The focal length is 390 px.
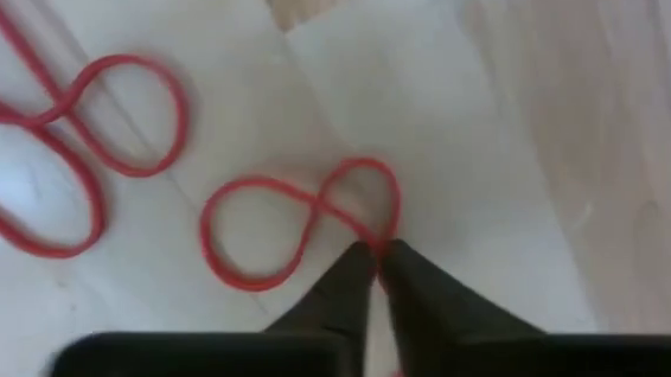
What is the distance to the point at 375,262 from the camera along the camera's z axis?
10.2 cm

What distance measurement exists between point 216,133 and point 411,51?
4.9cm

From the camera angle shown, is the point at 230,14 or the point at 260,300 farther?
the point at 260,300

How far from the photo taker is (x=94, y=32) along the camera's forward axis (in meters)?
0.084

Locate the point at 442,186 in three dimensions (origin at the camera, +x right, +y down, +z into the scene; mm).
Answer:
(26, 0, 93)

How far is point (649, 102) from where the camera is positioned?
87 mm

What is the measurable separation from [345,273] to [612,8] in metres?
0.080

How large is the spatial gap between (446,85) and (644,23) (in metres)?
0.044

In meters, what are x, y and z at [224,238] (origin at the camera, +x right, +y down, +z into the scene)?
(-0.029, 0.013, 0.101)

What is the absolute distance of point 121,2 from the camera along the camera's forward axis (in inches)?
3.21

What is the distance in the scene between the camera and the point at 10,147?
0.094 metres

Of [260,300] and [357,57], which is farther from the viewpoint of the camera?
[260,300]

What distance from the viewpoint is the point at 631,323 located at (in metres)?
0.103

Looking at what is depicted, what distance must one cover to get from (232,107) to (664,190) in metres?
0.105

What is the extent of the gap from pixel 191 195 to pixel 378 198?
0.155ft

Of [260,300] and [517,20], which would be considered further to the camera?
[260,300]

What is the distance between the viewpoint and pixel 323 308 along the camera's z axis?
0.066 metres

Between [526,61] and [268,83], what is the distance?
58mm

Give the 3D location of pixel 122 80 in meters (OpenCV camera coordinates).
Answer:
(-0.048, -0.025, 0.087)

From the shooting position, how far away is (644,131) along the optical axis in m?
0.089

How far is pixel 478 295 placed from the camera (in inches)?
2.84
